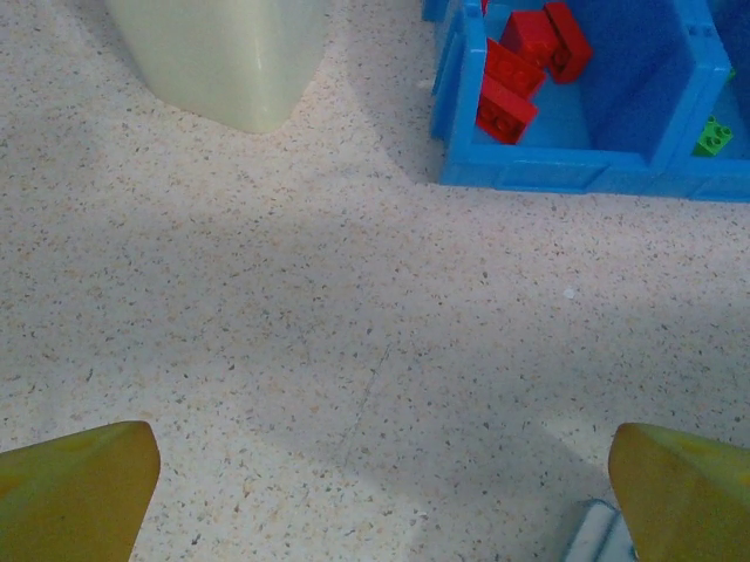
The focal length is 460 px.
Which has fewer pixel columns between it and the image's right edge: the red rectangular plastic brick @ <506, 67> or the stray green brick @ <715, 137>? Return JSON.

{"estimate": "the stray green brick"}

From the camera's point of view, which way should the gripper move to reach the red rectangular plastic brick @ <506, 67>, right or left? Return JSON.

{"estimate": "right"}

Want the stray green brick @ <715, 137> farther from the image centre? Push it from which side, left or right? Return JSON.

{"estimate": "left"}

